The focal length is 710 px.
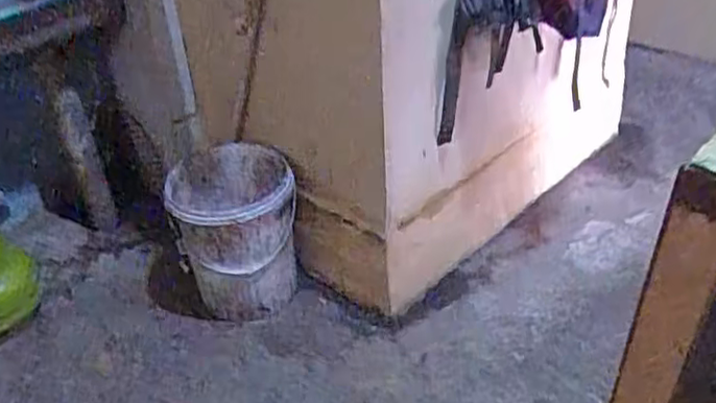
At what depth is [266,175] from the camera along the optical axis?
1682 millimetres

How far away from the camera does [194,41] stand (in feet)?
4.988

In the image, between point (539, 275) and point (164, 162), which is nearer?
point (164, 162)

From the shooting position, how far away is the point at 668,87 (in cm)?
248.7

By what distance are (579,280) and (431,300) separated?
1.227 ft

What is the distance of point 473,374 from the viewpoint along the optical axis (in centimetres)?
161.7

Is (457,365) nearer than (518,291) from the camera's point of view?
Yes

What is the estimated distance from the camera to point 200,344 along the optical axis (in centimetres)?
167.8

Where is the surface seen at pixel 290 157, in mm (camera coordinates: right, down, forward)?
(-156, -103, 1632)

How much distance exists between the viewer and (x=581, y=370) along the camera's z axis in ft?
5.253

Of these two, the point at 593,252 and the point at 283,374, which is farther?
the point at 593,252

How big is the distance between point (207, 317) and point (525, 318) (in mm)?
786

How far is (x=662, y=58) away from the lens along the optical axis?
247.9cm

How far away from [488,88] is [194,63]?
71.5cm

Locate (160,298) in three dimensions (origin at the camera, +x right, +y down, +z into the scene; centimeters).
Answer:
(-49.4, 24.1, 174.8)

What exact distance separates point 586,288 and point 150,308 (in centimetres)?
108.6

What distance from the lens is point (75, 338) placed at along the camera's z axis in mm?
1655

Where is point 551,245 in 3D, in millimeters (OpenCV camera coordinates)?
(549, 126, 2012)

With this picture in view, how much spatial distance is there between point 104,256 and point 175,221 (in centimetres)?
31.4

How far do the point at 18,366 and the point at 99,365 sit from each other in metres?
0.174

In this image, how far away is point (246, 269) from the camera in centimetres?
161.1
